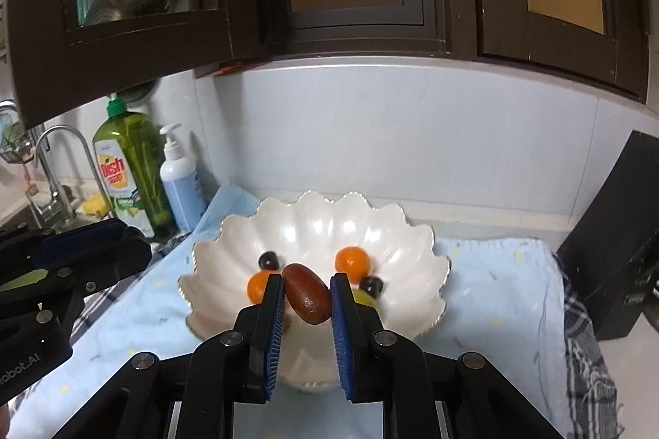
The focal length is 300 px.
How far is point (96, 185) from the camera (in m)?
0.636
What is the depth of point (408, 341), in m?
0.076
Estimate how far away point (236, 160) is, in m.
0.463
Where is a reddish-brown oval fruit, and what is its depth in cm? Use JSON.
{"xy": [306, 292], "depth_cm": 11.5}
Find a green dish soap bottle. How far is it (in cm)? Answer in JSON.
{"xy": [128, 143], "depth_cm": 38.3}
